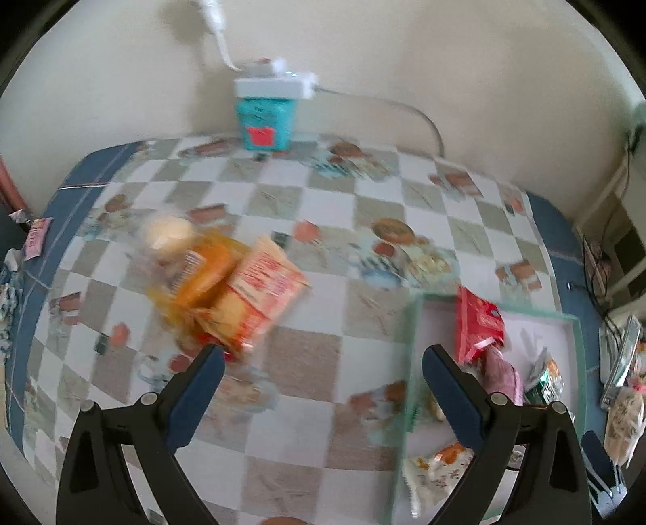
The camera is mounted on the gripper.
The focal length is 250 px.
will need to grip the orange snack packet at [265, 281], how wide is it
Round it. That'd be about 5 centimeters.
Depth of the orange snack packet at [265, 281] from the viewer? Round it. The depth is 21 centimeters.
